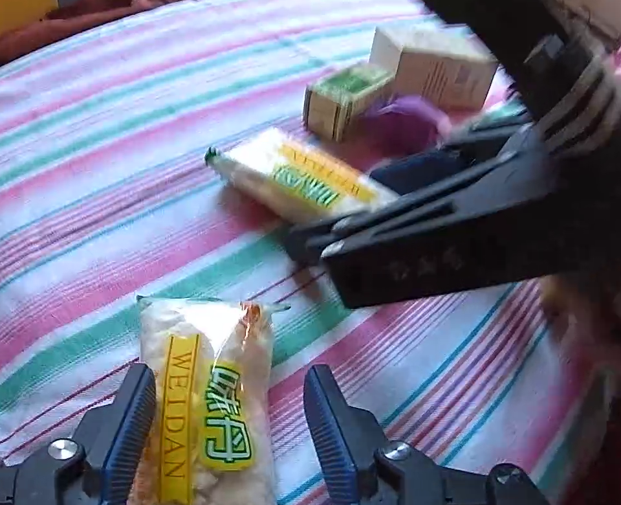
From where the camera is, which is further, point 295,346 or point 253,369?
point 295,346

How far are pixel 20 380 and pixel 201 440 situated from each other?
0.094 metres

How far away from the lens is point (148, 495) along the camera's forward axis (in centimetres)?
9.7

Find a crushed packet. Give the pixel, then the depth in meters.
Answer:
(205, 437), 0.107 meters

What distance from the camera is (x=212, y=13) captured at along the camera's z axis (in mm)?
373

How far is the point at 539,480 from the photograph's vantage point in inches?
5.56

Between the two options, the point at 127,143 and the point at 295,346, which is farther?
the point at 127,143

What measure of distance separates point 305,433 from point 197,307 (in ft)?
0.210

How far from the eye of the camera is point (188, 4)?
0.388m

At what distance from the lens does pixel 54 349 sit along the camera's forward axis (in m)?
0.140

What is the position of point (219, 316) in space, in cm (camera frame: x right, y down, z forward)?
(-3.2, 2.3, 13.7)

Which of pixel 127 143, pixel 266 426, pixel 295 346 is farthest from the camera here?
pixel 127 143

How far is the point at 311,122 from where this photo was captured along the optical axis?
0.839 feet

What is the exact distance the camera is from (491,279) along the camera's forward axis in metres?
0.093

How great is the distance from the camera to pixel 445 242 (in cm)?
9.7

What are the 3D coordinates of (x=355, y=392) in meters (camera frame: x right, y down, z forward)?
(0.020, 0.057, 0.156)

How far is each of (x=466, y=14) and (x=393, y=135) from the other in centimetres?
17.2

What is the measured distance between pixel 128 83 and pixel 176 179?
0.128 meters
